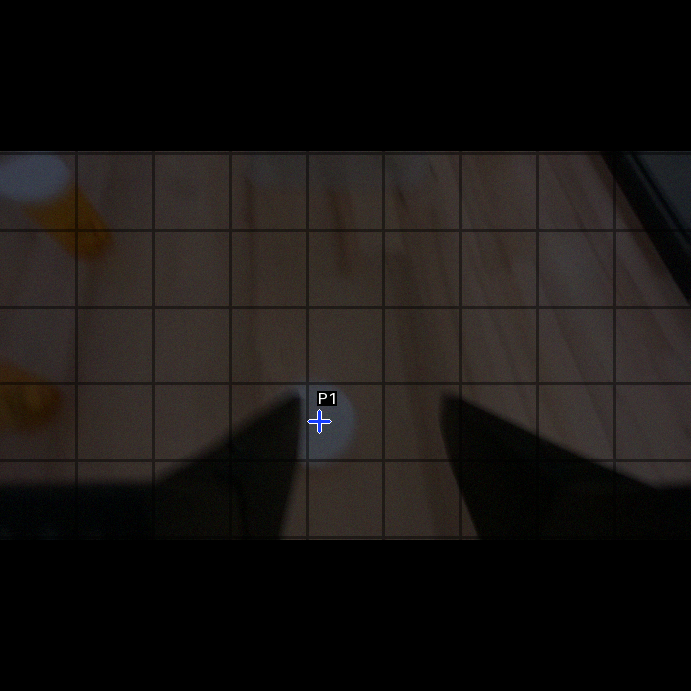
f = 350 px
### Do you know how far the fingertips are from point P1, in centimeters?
Close to 8.1 centimeters.

